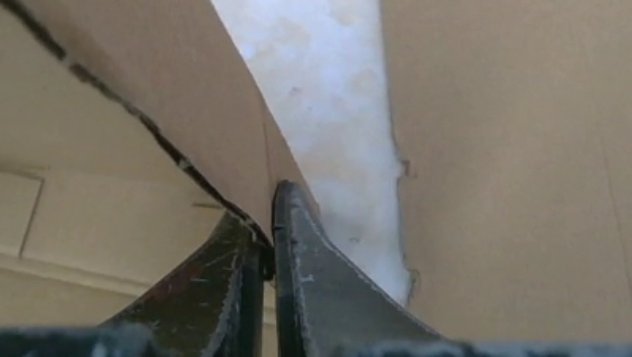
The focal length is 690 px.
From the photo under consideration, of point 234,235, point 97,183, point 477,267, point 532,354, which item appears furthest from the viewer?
point 97,183

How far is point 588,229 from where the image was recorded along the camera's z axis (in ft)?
0.647

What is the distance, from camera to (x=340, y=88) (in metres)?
0.220

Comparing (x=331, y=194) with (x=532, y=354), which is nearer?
(x=532, y=354)

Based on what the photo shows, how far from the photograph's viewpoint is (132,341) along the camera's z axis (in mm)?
36

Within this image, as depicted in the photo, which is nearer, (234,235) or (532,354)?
(532,354)

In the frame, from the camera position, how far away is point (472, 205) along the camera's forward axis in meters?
0.204

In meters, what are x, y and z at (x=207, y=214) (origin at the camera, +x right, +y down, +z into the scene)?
(-0.034, 0.011, 0.214)

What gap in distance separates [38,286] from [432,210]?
12.4 cm

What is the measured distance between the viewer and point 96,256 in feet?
0.708

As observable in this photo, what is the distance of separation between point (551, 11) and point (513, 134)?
43 mm

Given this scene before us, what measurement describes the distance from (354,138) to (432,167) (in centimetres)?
2.5

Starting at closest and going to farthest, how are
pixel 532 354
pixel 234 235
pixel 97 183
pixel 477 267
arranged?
pixel 532 354 < pixel 234 235 < pixel 477 267 < pixel 97 183

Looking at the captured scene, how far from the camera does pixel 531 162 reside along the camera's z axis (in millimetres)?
204

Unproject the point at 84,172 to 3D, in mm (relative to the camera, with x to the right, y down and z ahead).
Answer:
(-74, -2, 217)

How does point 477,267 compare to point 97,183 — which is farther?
point 97,183

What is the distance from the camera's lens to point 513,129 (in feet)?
0.681

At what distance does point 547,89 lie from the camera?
20.9cm

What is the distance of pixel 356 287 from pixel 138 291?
0.135 metres

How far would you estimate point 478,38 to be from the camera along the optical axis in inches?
8.53

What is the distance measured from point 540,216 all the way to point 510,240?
1.1cm

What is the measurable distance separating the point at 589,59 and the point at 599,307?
7.3 centimetres

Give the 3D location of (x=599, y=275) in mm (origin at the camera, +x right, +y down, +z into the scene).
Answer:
(77, 26, 194)
